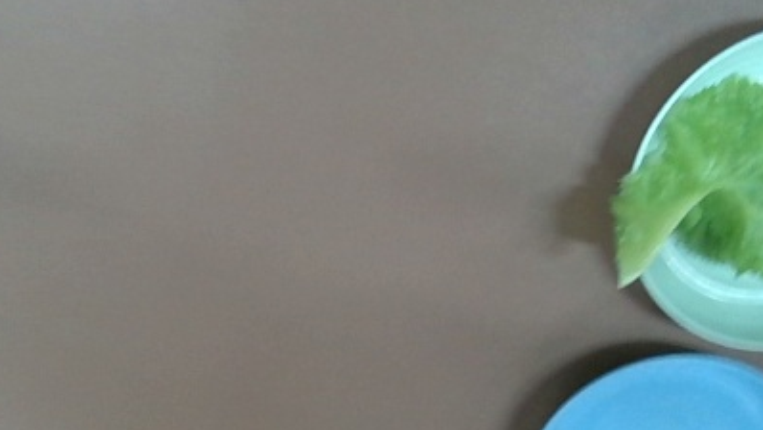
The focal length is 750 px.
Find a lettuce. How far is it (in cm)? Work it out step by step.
Pixel: (746, 171)
Edge pixels: (733, 77), (737, 271)
Size in the image = √((737 - 733)² + (271 - 77)²) = 194 px
Actual size ≈ 11.7 cm
Depth = focal length · actual size / size in the image = 750 · 11.7 / 194 = 45.2 cm
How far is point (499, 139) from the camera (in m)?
0.464
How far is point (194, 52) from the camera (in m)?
0.455
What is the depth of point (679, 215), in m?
0.432
